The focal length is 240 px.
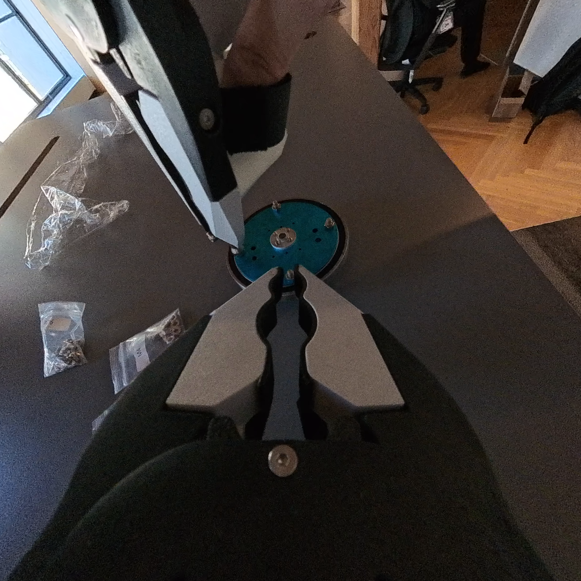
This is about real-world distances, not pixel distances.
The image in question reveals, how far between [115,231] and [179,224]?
3.31 inches

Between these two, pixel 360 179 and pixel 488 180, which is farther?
pixel 488 180

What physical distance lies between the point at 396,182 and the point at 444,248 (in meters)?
0.084

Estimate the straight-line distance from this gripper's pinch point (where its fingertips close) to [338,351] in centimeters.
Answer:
8.3

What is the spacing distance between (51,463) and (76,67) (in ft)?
22.096

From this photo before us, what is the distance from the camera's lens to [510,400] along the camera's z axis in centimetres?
12.9

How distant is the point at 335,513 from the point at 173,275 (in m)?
0.224

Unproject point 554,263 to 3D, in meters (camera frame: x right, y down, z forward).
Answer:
(1.410, -0.146, 1.302)

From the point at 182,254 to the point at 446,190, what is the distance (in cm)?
24.8

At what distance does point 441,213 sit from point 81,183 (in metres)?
0.461

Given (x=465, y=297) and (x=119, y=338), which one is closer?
(x=465, y=297)

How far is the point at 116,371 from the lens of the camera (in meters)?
0.184

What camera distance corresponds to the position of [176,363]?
0.076 m

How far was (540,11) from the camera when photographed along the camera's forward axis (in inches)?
74.47

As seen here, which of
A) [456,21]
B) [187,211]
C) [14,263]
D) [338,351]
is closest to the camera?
[338,351]

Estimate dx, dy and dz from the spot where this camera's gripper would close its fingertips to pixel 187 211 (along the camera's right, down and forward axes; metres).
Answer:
(-0.114, -0.074, 0.119)

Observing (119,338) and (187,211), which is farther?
(187,211)

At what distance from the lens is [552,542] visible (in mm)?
102

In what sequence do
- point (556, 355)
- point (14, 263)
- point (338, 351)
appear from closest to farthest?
point (338, 351) → point (556, 355) → point (14, 263)

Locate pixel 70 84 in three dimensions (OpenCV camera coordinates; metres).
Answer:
(-3.725, -3.489, 4.136)

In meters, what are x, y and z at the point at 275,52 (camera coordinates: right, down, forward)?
(-0.005, -0.081, 0.083)

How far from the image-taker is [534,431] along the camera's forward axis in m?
0.121

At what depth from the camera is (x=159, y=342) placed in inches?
7.43

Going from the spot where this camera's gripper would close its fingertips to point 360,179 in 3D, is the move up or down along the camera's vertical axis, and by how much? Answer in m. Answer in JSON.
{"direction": "up", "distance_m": 0.094}

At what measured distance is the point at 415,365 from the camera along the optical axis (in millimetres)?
75

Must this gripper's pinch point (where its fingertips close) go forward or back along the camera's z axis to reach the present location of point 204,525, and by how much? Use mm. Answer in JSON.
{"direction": "back", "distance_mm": 111}

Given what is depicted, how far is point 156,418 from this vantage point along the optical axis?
62 mm
